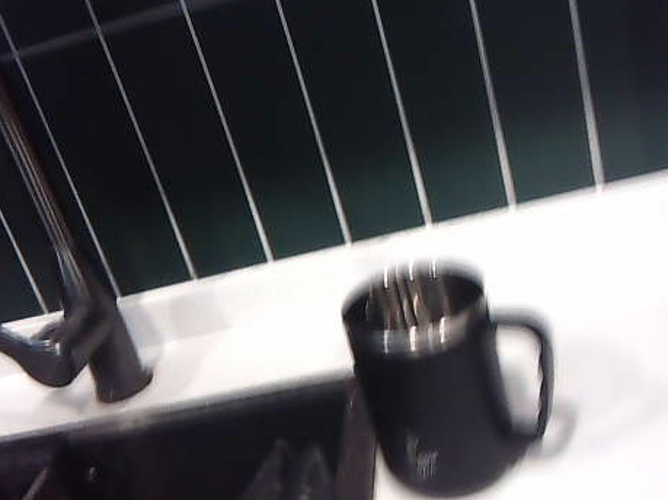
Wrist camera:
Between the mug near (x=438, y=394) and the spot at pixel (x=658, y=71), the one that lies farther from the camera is the spot at pixel (x=658, y=71).
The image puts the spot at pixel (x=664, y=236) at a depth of 57.1 cm.
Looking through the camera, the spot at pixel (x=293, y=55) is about 55.3 cm away.
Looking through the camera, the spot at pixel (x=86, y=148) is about 60.5 cm away.
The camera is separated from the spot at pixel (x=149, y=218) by 62.7 cm.
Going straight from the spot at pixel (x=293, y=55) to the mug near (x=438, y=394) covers 32.7 cm.
